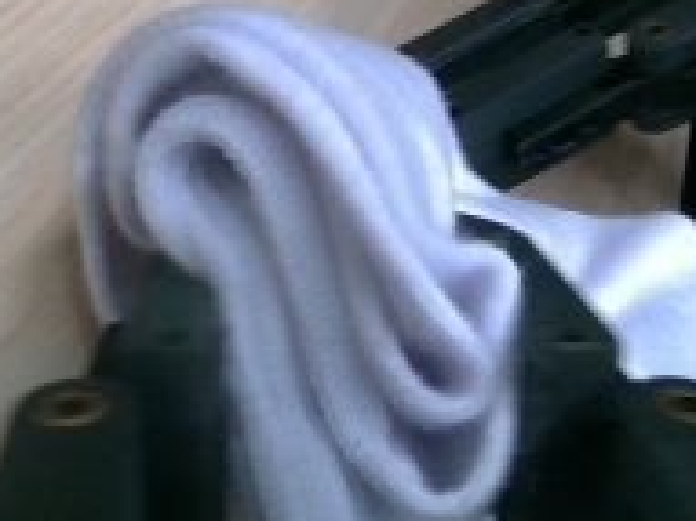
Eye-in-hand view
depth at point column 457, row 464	8 cm
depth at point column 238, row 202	9 cm
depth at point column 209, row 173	9 cm
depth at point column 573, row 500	8 cm
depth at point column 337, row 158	8 cm
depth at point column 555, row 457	8 cm
